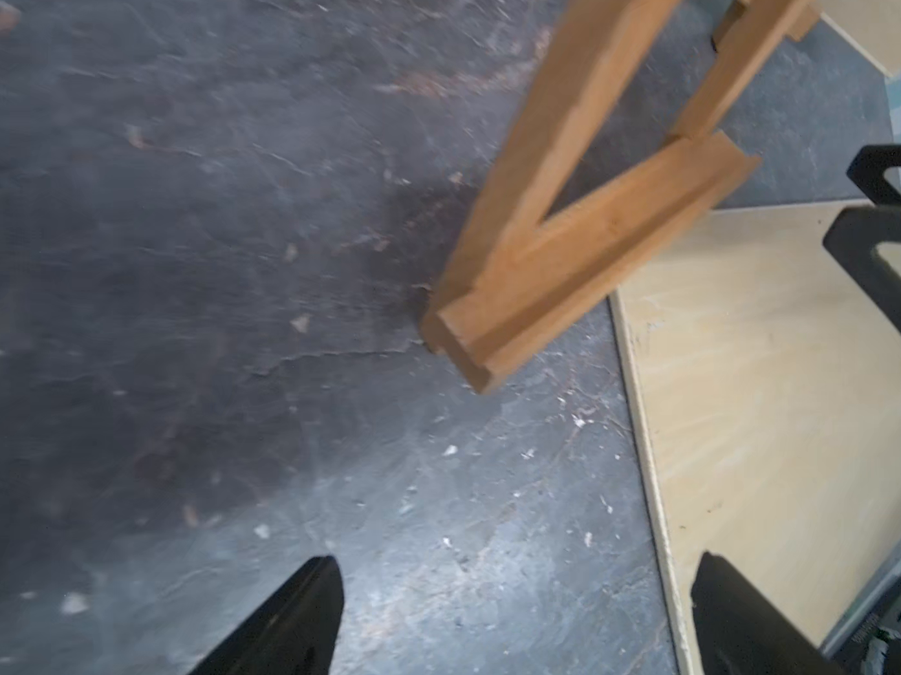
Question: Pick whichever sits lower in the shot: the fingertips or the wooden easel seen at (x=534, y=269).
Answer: The fingertips.

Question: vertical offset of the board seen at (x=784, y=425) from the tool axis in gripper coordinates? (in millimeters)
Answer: Down 104 mm.

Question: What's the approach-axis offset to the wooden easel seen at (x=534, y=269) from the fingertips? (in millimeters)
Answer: 85 mm.

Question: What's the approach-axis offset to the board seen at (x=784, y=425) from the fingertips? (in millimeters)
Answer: 186 mm.

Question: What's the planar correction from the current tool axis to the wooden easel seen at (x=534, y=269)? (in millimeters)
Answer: Right 8 mm; up 39 mm.

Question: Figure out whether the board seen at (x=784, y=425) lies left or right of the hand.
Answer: Right.

